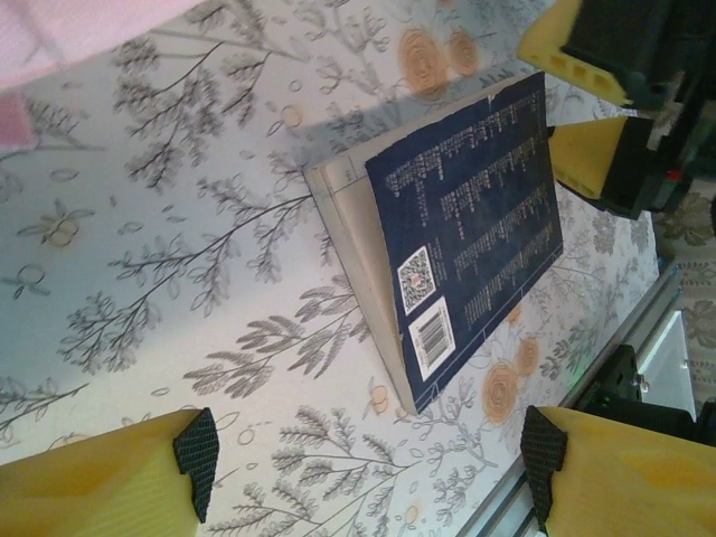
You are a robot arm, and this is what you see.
The approach-axis offset between the TCP and the dark blue book at (470, 224) is 15.1 cm.
Compared with the jaws, the dark blue book at (470, 224) is off to the right.
